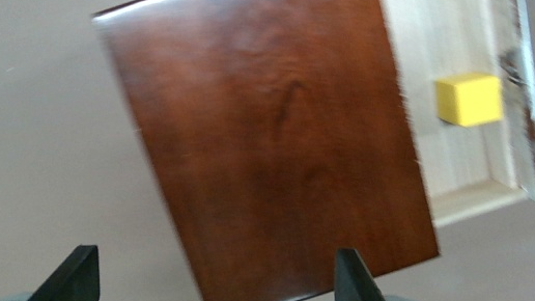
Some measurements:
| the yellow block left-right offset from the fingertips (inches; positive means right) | +10.1 |
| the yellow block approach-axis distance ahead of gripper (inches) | 11.1 |
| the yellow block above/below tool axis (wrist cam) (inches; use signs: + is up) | +1.9 |
